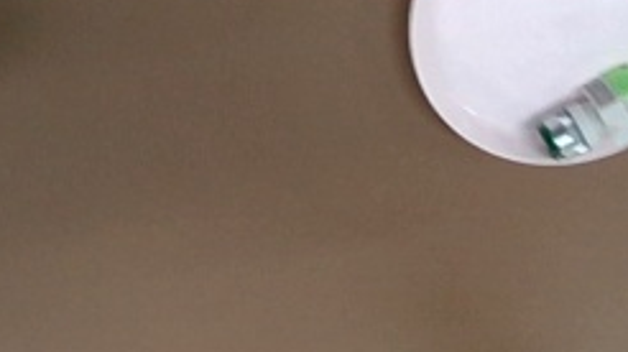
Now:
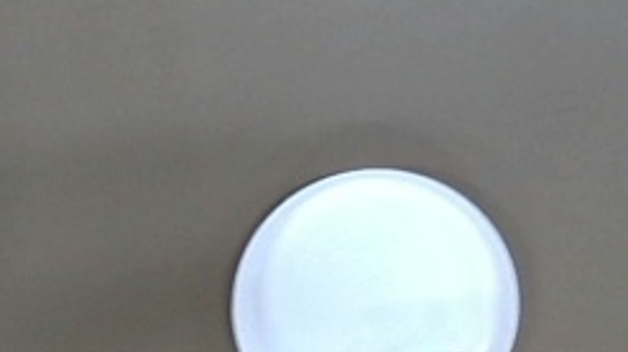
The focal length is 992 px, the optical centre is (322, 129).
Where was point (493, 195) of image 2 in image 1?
out of view
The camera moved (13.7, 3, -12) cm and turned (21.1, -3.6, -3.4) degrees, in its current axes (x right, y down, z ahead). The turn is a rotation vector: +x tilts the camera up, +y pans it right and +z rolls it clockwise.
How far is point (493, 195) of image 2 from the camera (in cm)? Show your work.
Match in image 1: out of view, so can't triangulate
Depth ≈ 65.2 cm
